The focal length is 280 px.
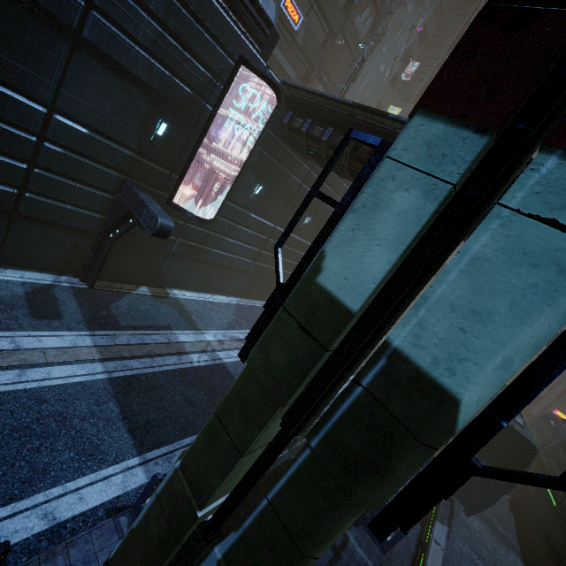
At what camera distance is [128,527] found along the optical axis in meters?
6.22

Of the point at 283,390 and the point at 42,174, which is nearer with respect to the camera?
the point at 283,390

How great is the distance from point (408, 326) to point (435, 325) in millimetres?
227

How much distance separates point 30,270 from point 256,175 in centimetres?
1100

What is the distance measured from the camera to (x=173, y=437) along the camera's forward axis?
8.62 metres

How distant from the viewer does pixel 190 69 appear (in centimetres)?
1051

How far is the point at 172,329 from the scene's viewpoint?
13.1 m

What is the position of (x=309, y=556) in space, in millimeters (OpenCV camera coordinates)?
(274, 2869, 2967)

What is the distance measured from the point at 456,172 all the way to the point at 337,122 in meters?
10.9

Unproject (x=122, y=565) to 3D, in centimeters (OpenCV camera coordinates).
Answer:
(-257, 453, 454)

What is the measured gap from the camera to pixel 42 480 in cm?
607

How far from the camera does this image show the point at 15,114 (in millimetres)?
8383

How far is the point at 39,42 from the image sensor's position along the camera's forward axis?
26.3 ft

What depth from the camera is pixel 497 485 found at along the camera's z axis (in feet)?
43.9

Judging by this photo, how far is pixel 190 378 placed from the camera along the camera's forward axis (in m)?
11.1

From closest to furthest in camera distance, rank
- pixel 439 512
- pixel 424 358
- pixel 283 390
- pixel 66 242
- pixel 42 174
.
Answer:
pixel 424 358 < pixel 283 390 < pixel 42 174 < pixel 66 242 < pixel 439 512

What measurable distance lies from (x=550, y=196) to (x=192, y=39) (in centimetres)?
1235

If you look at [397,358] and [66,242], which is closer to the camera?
[397,358]

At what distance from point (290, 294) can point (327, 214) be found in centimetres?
1916

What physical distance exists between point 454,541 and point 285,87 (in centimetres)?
2327

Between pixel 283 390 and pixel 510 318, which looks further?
pixel 283 390

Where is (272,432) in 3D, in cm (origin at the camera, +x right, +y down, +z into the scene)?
(-14, 200, 380)

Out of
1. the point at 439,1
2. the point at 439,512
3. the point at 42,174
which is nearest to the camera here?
the point at 42,174
